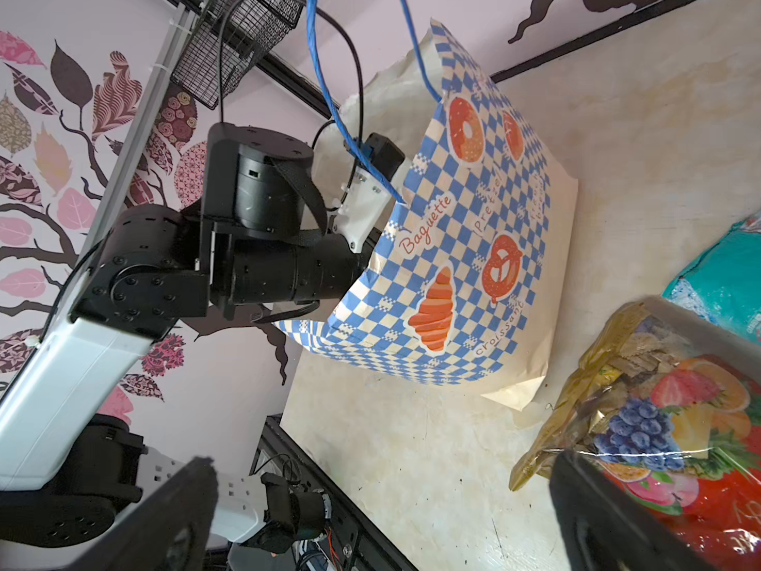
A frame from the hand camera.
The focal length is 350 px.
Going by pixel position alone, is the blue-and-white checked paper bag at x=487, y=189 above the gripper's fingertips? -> yes
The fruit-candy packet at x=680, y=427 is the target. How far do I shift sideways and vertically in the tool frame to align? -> 21 cm right; 11 cm down
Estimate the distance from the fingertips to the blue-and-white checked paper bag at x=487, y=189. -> roughly 24 cm
